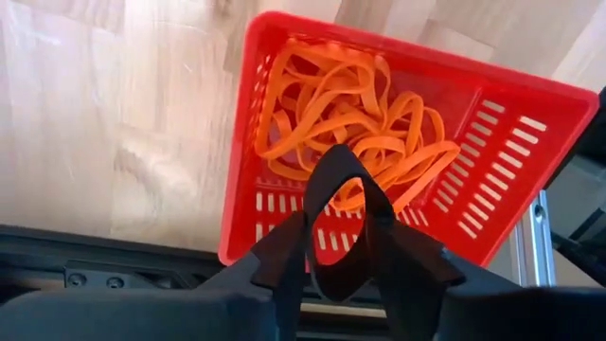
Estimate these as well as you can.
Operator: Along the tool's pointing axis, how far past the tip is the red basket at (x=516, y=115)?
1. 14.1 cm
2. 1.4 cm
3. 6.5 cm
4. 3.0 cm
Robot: 3
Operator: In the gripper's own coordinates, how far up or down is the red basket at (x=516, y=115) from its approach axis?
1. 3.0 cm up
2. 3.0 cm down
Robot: 1
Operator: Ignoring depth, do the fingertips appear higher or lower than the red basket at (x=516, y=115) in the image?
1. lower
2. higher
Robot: 1
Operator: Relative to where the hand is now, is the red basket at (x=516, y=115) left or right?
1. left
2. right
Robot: 2
